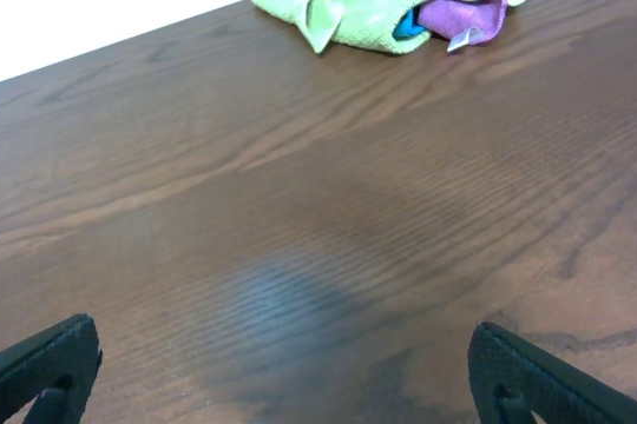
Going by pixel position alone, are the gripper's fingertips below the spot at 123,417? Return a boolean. false
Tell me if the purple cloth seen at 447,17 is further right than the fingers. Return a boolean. true
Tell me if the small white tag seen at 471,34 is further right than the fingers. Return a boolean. true
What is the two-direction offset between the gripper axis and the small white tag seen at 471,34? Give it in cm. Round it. right by 18 cm; up by 7 cm
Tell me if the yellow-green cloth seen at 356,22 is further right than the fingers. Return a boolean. true
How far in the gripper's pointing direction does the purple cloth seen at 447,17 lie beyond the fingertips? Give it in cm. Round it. 33 cm
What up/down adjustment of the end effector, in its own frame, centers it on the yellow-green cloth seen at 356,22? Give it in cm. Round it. up by 8 cm
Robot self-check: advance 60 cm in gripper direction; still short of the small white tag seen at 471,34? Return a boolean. false
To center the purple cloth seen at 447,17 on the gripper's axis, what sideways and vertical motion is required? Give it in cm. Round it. right by 16 cm; up by 9 cm
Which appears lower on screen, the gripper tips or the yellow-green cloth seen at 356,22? the gripper tips
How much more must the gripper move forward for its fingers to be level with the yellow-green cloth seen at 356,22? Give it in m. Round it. 0.35 m
